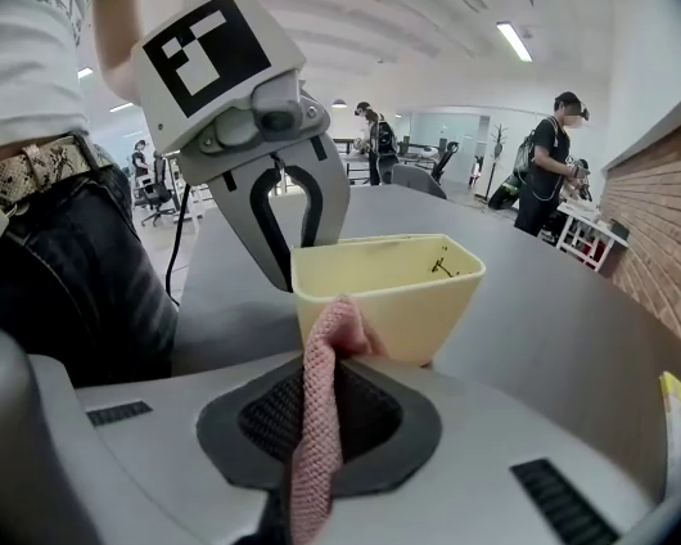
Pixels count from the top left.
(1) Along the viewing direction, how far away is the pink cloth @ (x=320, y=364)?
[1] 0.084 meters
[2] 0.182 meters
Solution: 1
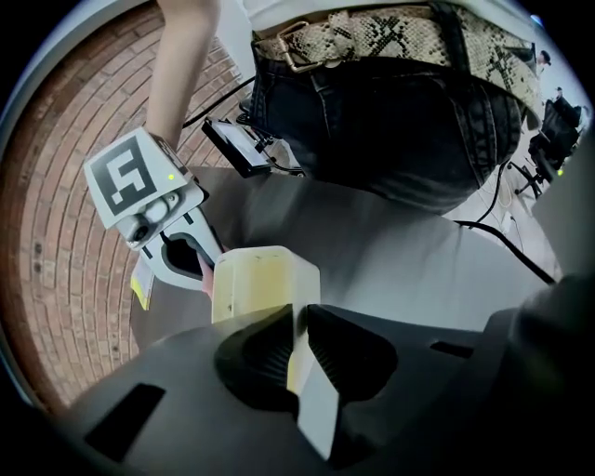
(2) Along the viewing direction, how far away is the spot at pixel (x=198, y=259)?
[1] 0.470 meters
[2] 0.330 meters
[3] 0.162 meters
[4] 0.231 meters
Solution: 3
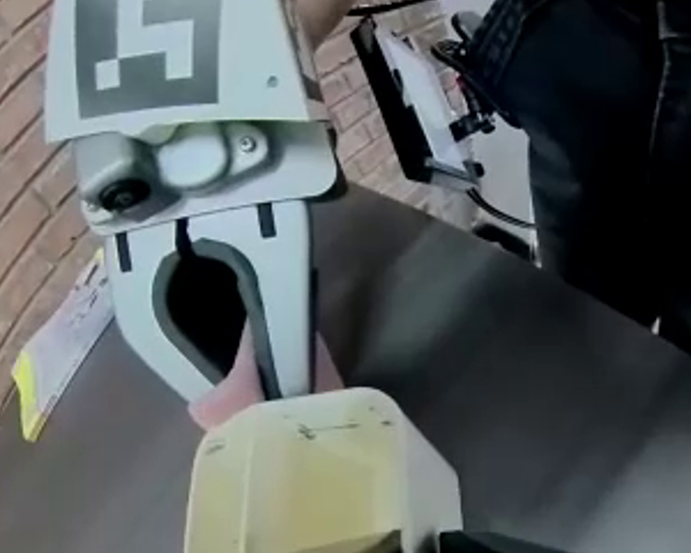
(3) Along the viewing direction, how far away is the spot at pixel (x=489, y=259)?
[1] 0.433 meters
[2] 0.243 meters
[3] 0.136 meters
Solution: 2
